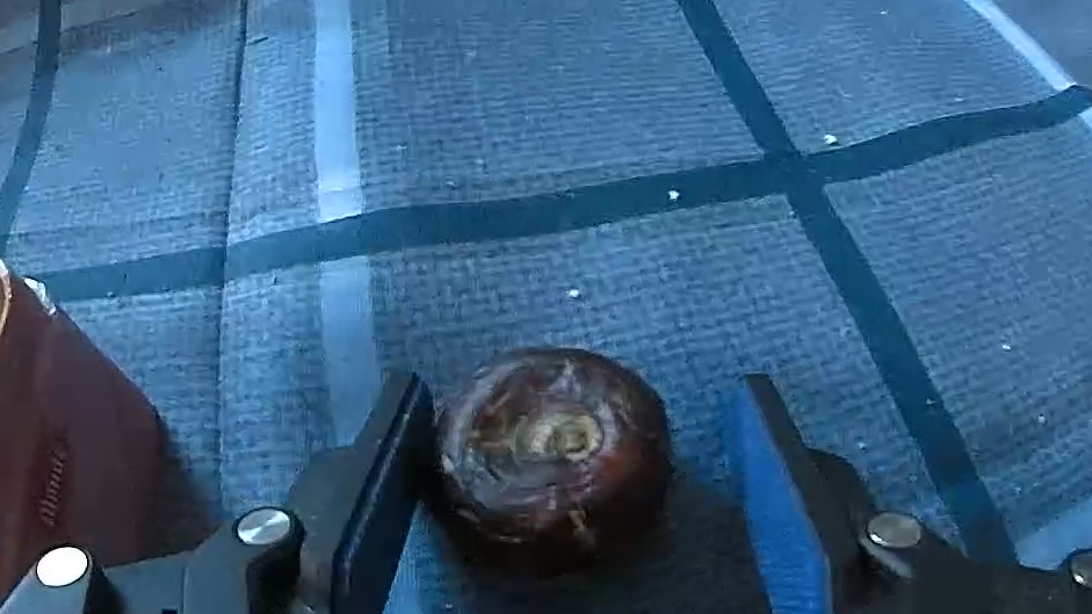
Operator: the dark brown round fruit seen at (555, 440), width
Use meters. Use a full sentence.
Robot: To grasp the dark brown round fruit seen at (555, 440), the gripper must open about 0.035 meters.
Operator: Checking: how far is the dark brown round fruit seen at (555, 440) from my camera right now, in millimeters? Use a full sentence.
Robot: In this image, the depth of the dark brown round fruit seen at (555, 440) is roughly 101 millimeters.
